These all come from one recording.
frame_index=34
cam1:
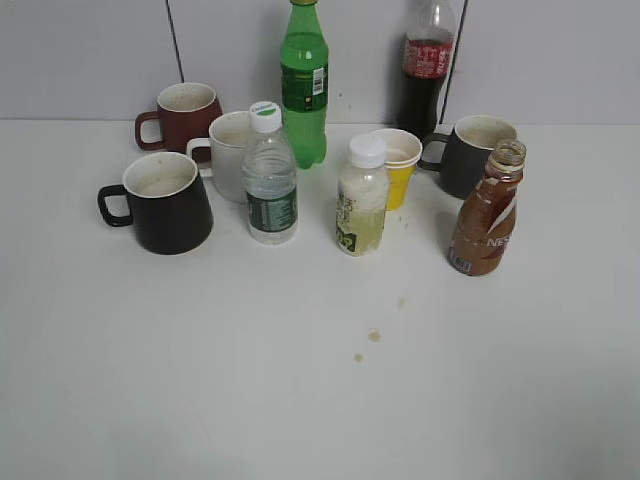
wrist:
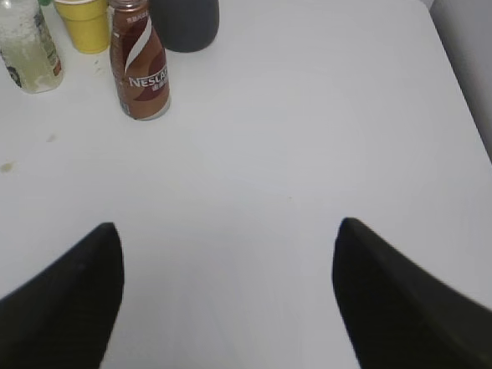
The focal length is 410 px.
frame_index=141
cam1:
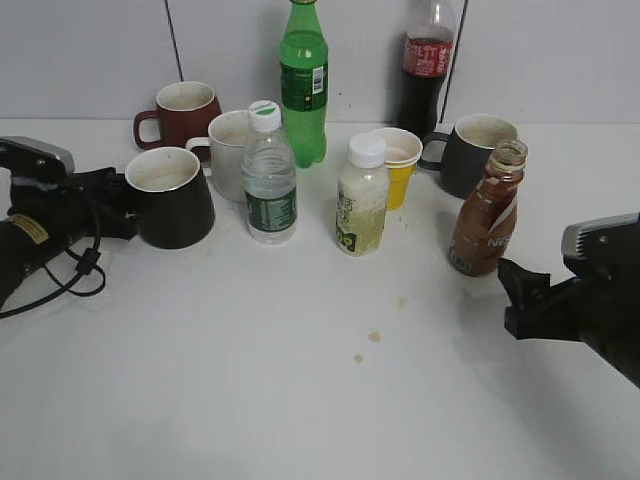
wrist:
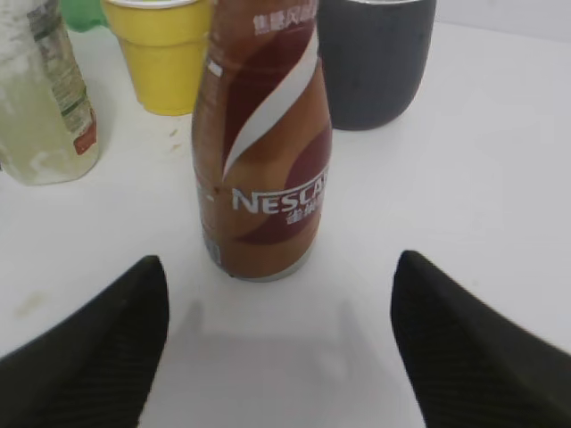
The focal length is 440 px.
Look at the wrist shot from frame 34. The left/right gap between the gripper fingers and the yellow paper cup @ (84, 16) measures 15.9 cm left.
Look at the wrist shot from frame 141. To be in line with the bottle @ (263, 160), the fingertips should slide 0.6 cm left.
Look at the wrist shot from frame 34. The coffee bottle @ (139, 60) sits 31.2 cm from the gripper's fingertips.
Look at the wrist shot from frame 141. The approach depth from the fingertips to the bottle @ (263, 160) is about 4.0 cm.
